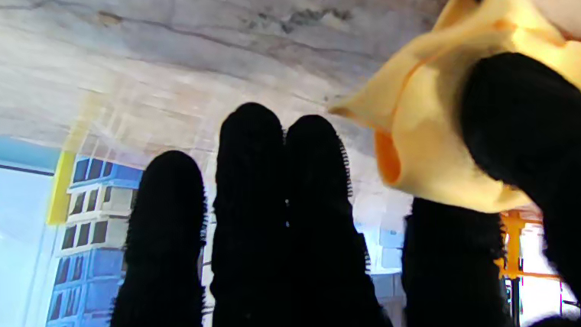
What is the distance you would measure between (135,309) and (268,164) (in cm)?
4.5

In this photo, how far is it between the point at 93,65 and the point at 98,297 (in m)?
0.286

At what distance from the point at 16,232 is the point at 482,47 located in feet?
1.310

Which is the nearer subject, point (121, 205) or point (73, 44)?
point (73, 44)

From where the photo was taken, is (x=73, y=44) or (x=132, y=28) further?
(x=73, y=44)

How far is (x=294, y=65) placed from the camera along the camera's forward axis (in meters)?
0.145

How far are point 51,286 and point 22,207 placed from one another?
0.231ft

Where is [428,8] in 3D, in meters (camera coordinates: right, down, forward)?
(0.035, -0.039, 0.100)

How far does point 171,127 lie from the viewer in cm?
25.3

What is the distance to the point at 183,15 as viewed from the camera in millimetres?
126

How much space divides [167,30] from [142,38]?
14mm

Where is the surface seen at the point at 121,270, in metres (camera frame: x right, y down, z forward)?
(-0.154, 0.098, 0.415)

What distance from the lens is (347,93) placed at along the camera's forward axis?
0.526ft

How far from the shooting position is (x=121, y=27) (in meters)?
0.142

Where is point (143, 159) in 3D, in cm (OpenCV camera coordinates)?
(-12.2, -0.5, 36.9)

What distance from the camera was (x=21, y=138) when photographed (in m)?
0.371

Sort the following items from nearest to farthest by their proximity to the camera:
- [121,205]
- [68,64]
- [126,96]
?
[68,64], [126,96], [121,205]

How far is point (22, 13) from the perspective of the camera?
0.144 meters

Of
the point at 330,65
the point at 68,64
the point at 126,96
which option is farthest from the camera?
the point at 126,96

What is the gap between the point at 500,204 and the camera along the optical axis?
0.097 metres

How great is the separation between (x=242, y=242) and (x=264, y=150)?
0.076 feet

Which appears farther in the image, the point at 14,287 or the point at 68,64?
the point at 14,287

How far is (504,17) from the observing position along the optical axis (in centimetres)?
8.4
